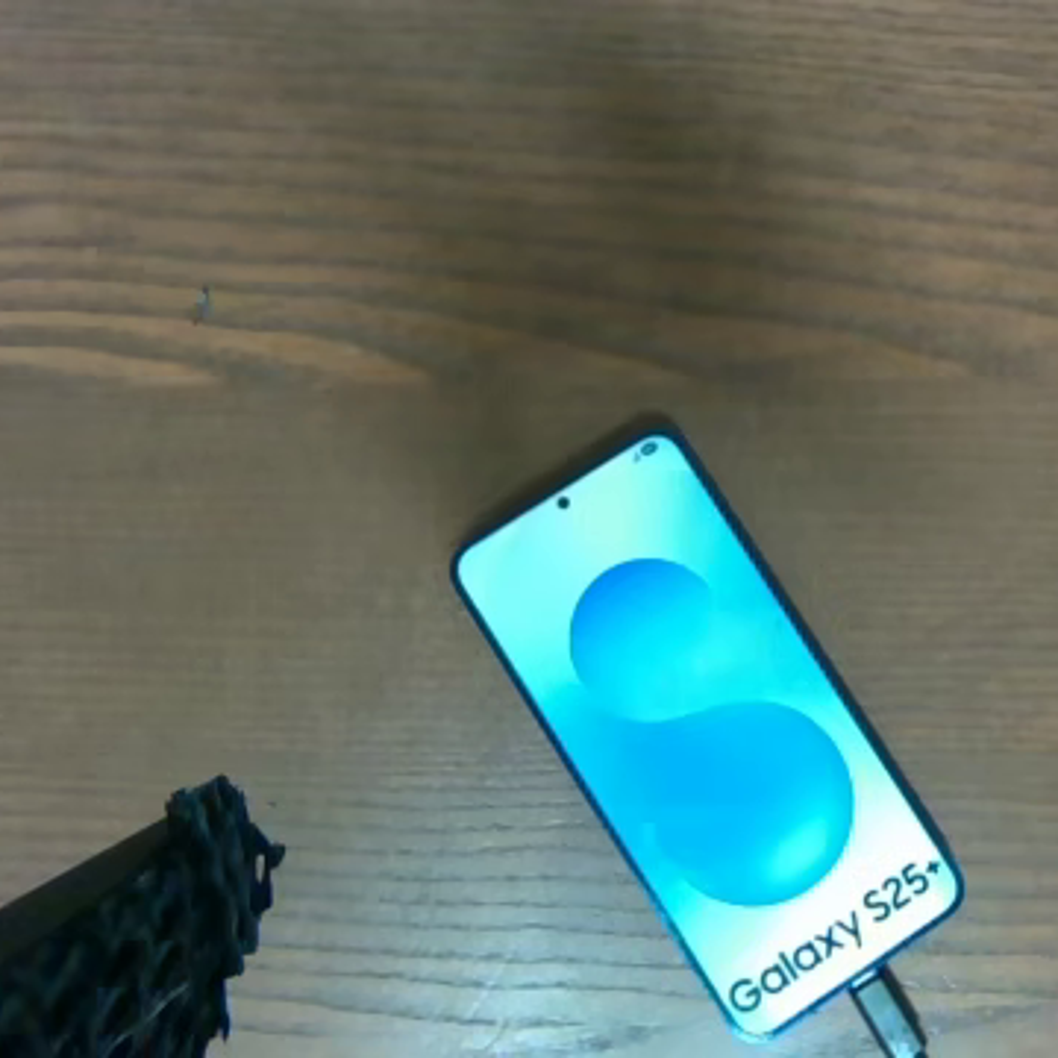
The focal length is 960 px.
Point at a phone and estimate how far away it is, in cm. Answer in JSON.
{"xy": [750, 794], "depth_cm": 25.9}
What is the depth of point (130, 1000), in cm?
7.9
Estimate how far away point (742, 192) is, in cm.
28.9
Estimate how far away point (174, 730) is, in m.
0.261
